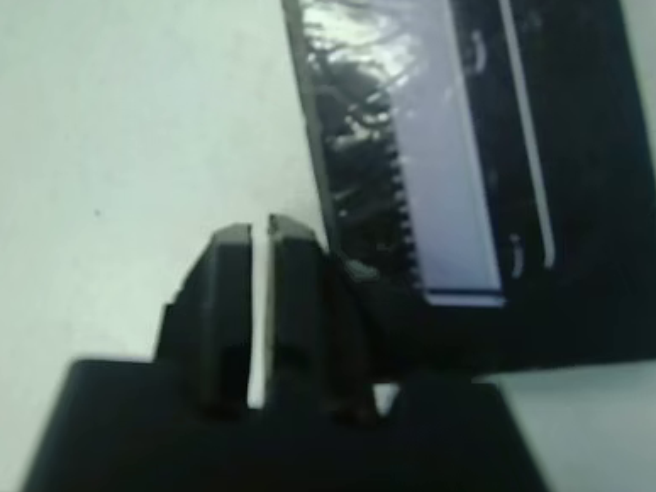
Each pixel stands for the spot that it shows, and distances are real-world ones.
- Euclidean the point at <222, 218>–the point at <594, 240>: 8.7 centimetres.
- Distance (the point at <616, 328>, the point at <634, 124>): 4.0 centimetres.
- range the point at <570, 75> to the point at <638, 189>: 2.6 centimetres.
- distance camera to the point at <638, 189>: 10.9 centimetres.
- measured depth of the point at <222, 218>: 13.8 centimetres.
